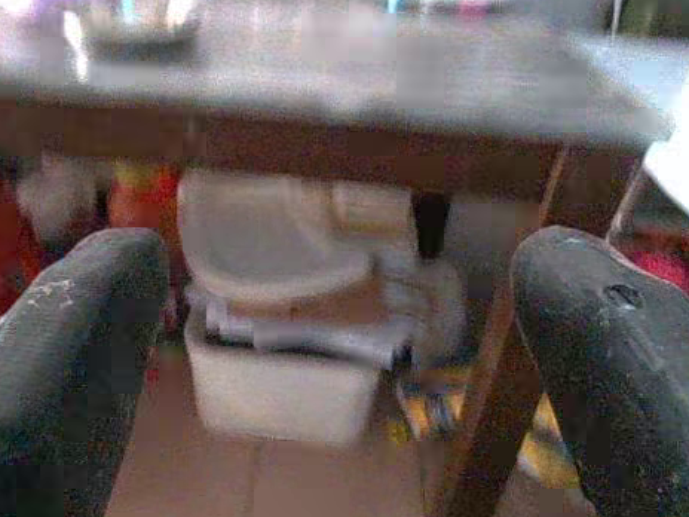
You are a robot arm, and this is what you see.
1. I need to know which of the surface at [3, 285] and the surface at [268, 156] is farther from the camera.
the surface at [3, 285]
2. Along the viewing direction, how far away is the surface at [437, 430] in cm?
105.5 cm
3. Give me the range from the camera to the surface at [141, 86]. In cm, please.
46.7 cm
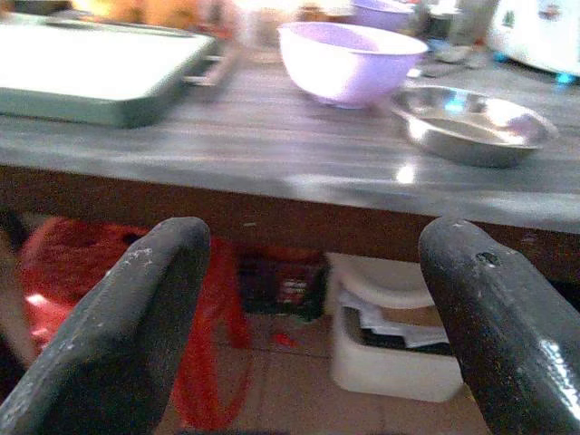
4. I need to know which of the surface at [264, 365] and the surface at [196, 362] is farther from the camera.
the surface at [264, 365]
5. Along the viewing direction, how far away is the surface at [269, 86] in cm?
40.3 cm
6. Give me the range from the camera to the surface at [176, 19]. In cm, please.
54.5 cm
